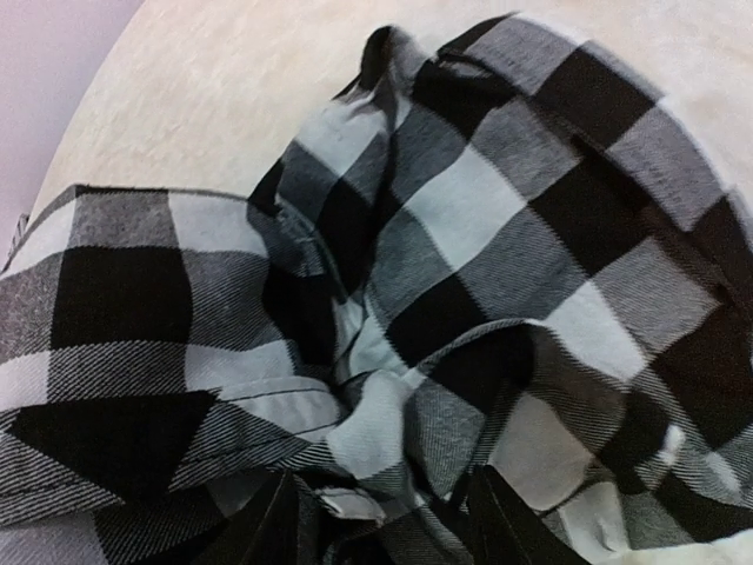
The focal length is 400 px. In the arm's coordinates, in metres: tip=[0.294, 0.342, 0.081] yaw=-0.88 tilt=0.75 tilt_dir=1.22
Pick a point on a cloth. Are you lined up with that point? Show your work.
Cloth: pixel (490, 261)
Where the gripper would land if lowered straight down: (428, 456)
Gap right in the picture ≈ 0.022 m
Gap up in the picture ≈ 0.065 m
Picture right, in the arm's axes = (cos(yaw), sin(yaw)) = (cos(-0.88), sin(-0.88)) = (0.637, -0.771)
Picture up, in the arm's axes = (-sin(yaw), cos(yaw)) = (0.771, 0.637)
Move = gap right · picture right + gap up · picture up = 0.022 · (0.637, -0.771) + 0.065 · (0.771, 0.637) = (0.064, 0.024) m
Target = tip + move = (0.294, 0.342) + (0.064, 0.024) = (0.358, 0.366) m
Length of the move = √(0.064² + 0.024²) = 0.068 m
Lined up (within 0.02 m)? 0.068 ≥ 0.02, so no
